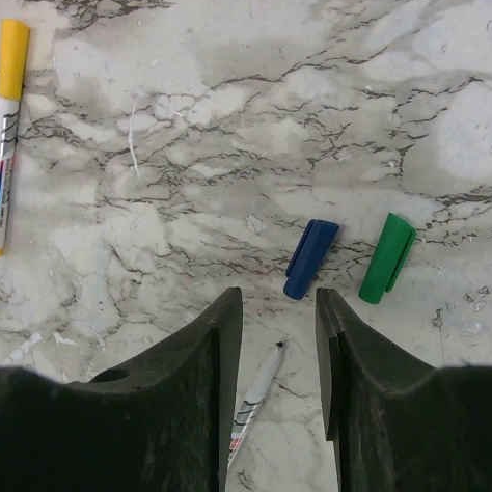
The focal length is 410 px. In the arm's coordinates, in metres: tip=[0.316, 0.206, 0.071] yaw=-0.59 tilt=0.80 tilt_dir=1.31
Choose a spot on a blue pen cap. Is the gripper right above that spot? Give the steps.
Blue pen cap: at (320, 233)
Spot straight below the gripper: (312, 271)
Error right in the image ≈ 0.004 m
Error up in the image ≈ 0.018 m
Image right, in the arm's axes = (cos(yaw), sin(yaw)) = (cos(-0.59), sin(-0.59)) = (0.831, -0.556)
Image up, in the arm's axes = (-sin(yaw), cos(yaw)) = (0.556, 0.831)
Move = error right * image right + error up * image up = 0.004 * (0.831, -0.556) + 0.018 * (0.556, 0.831) = (0.013, 0.013) m
Goal = tip + move = (0.316, 0.206) + (0.013, 0.013) = (0.329, 0.219) m
Length of the move = sqrt(0.013^2 + 0.013^2) = 0.018 m
Lined up (within 0.02 m)? 0.018 < 0.02, so yes
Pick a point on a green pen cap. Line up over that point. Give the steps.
Green pen cap: at (398, 235)
Spot straight below the gripper: (312, 271)
Error right in the image ≈ 0.038 m
Error up in the image ≈ 0.018 m
Image right, in the arm's axes = (cos(yaw), sin(yaw)) = (cos(-0.59), sin(-0.59)) = (0.831, -0.556)
Image up, in the arm's axes = (-sin(yaw), cos(yaw)) = (0.556, 0.831)
Move = error right * image right + error up * image up = 0.038 * (0.831, -0.556) + 0.018 * (0.556, 0.831) = (0.042, -0.006) m
Goal = tip + move = (0.316, 0.206) + (0.042, -0.006) = (0.358, 0.200) m
Length of the move = sqrt(0.042^2 + (-0.006)^2) = 0.042 m
Lined up already (within 0.02 m)? 0.042 >= 0.02, so no
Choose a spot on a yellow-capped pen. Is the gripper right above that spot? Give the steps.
Yellow-capped pen: at (12, 30)
Spot straight below the gripper: (312, 271)
Error right in the image ≈ -0.166 m
Error up in the image ≈ 0.124 m
Image right, in the arm's axes = (cos(yaw), sin(yaw)) = (cos(-0.59), sin(-0.59)) = (0.831, -0.556)
Image up, in the arm's axes = (-sin(yaw), cos(yaw)) = (0.556, 0.831)
Move = error right * image right + error up * image up = -0.166 * (0.831, -0.556) + 0.124 * (0.556, 0.831) = (-0.069, 0.195) m
Goal = tip + move = (0.316, 0.206) + (-0.069, 0.195) = (0.247, 0.401) m
Length of the move = sqrt((-0.069)^2 + 0.195^2) = 0.207 m
Lined up (within 0.02 m)? 0.207 >= 0.02, so no
